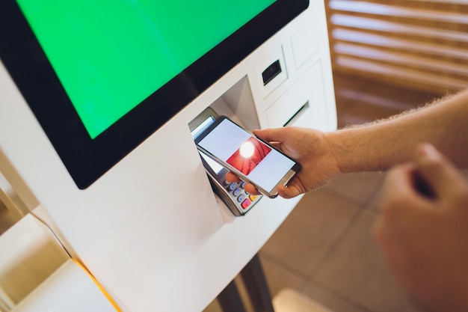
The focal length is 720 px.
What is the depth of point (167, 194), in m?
0.910
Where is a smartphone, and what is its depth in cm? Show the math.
Pixel: (247, 156)
Edge pixels: (203, 130), (289, 180)
Size in pixels = √((289 - 203)² + (180 - 130)²) = 99 px
True size ≈ 13.6 cm
Distance from the camera = focal length · true size / size in pixels = 720 · 13.6 / 99 = 98.9 cm
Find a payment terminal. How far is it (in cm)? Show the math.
Pixel: (220, 172)
Edge pixels: (196, 117), (243, 215)
Size in pixels = √((243 - 196)² + (215 - 117)²) = 109 px
True size ≈ 14.9 cm
Distance from the camera = focal length · true size / size in pixels = 720 · 14.9 / 109 = 98.4 cm
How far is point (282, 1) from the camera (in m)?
0.985
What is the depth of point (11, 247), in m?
0.857
